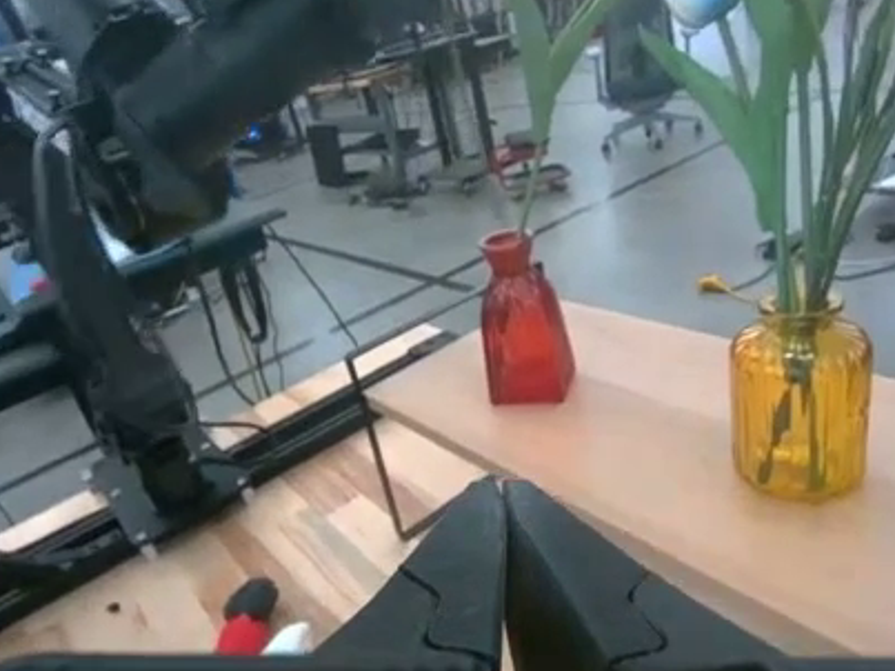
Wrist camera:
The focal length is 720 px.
required jaw opening for the red vase @ (529, 361):
54 mm
the red vase @ (529, 361) overall length:
112 mm
